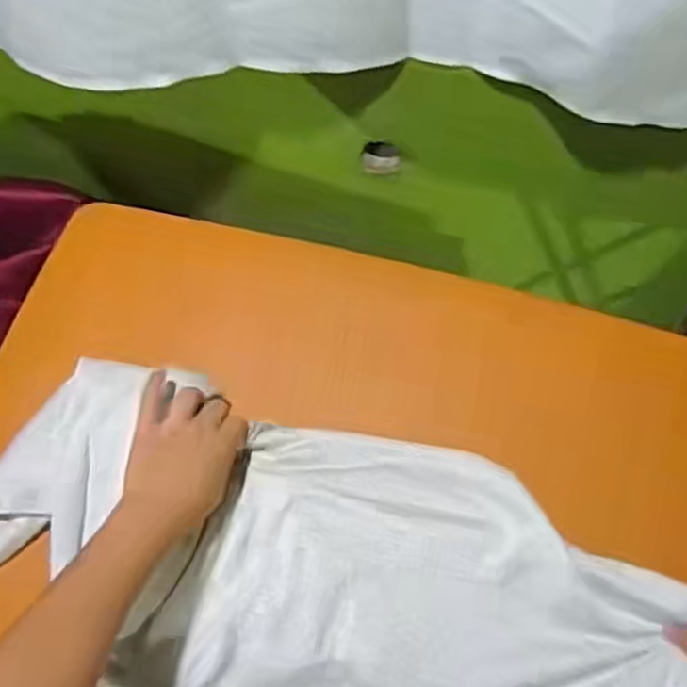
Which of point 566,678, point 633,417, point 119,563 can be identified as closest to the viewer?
point 119,563

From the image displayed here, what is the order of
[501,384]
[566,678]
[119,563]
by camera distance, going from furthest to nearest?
1. [501,384]
2. [566,678]
3. [119,563]

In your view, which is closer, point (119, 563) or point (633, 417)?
point (119, 563)

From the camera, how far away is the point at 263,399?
32.46 inches

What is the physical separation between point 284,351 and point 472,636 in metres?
0.404

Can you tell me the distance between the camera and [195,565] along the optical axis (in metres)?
0.546

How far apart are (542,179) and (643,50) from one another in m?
0.446

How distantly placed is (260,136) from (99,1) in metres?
0.392

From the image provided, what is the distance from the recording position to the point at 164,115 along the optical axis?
47.25 inches

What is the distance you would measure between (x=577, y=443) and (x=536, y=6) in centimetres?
46.6

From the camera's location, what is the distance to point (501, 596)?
533 mm

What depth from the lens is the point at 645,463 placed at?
74.4cm

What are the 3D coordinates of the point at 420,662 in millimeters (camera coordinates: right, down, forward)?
(61, 248, 519)

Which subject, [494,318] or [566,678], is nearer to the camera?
[566,678]

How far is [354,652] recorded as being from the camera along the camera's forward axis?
0.520 metres

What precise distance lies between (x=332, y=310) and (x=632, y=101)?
0.412 metres

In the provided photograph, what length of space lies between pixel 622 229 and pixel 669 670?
0.846 metres

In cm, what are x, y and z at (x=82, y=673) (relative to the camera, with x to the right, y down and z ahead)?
(-14.1, 18.1, 37.5)

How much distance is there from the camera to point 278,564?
538mm

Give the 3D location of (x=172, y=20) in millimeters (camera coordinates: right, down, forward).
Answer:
(-187, -354, 871)

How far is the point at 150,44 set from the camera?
2.977 ft

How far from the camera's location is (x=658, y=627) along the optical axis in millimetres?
502

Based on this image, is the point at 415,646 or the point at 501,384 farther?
the point at 501,384
